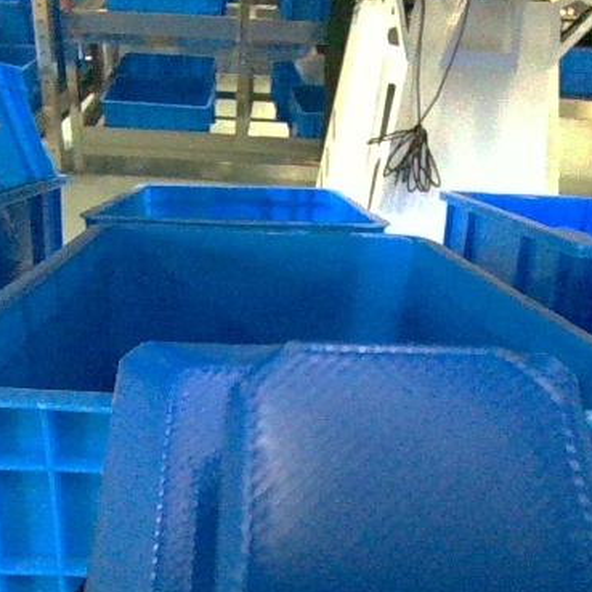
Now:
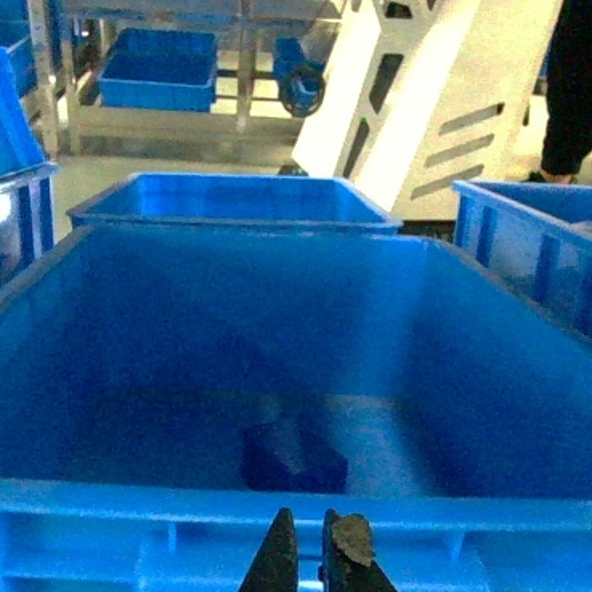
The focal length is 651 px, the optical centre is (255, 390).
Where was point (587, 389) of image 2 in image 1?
[544, 347]
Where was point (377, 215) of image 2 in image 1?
[366, 217]
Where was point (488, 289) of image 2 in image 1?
[464, 274]
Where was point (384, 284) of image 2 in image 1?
[373, 277]
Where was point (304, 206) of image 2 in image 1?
[299, 210]
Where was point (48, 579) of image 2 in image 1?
[89, 475]
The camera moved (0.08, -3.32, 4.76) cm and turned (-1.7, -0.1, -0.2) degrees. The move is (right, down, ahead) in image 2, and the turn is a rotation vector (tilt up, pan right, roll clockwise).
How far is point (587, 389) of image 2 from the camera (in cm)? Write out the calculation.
Match in image 1: (544, 347)
Lens distortion: small
With the camera's turn undone = (544, 347) rotated by (1.7, 0.1, 0.2) degrees = (546, 329)
Disparity in y = 329 - 389 = -60 px
Pixels from centre = 329 - 390 = -61 px
Depth = (focal length * move down - pixels from centre * move ahead) / disparity = (651 * (-3.32) - (-61) * 4.76) / (-60) = (-2161.32 - (-290.36)) / (-60) = -1870.96 / (-60) = 31.2 cm
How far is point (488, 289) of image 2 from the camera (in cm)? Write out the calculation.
Match in image 1: (464, 274)
Lens distortion: small
With the camera's turn undone = (464, 274) rotated by (1.7, 0.1, 0.2) degrees = (467, 255)
Disparity in y = 255 - 289 = -34 px
Pixels from centre = 255 - 390 = -135 px
Depth = (focal length * move down - pixels from centre * move ahead) / disparity = (651 * (-3.32) - (-135) * 4.76) / (-34) = (-2161.32 - (-642.6)) / (-34) = -1518.72 / (-34) = 44.7 cm
